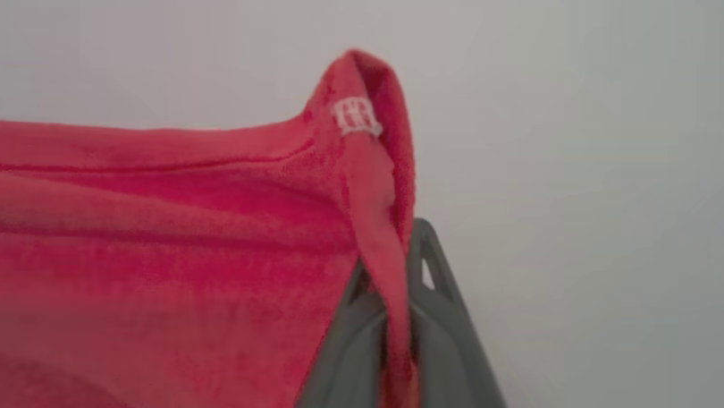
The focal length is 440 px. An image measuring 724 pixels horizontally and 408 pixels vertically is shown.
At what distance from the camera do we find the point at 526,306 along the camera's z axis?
0.327m

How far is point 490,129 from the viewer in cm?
33.6

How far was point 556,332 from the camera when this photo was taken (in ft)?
1.121

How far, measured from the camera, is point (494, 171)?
339 mm
